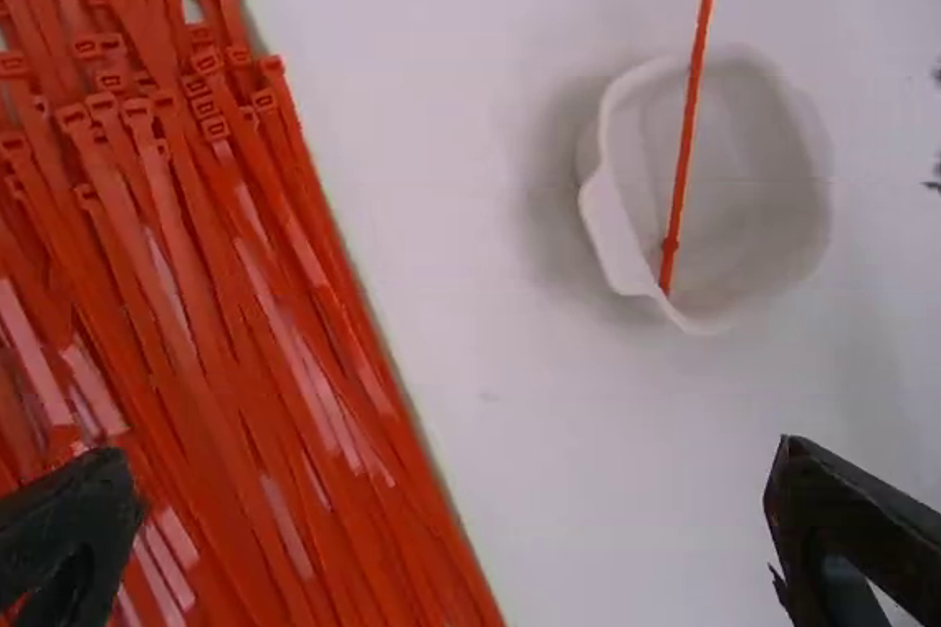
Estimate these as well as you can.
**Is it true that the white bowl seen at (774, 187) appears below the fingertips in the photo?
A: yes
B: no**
B: no

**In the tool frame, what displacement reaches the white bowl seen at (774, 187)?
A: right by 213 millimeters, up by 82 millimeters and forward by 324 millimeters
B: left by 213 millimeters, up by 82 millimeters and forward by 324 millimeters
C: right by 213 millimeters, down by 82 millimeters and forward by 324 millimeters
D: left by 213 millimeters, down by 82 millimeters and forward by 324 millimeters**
C: right by 213 millimeters, down by 82 millimeters and forward by 324 millimeters

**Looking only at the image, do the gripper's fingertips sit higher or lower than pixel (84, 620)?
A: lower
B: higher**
B: higher

